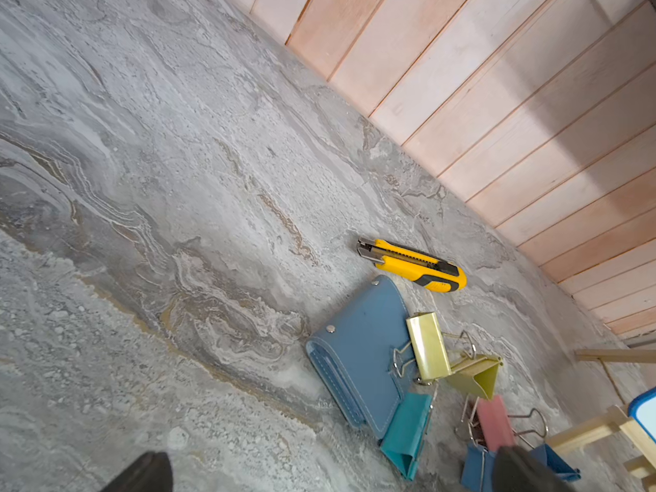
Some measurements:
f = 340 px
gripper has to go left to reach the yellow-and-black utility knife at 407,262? no
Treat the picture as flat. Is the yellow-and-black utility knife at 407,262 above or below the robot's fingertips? above
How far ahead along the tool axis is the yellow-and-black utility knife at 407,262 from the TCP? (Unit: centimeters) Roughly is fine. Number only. 23
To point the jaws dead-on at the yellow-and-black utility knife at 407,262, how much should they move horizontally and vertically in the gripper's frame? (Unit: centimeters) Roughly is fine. right: 7, down: 6
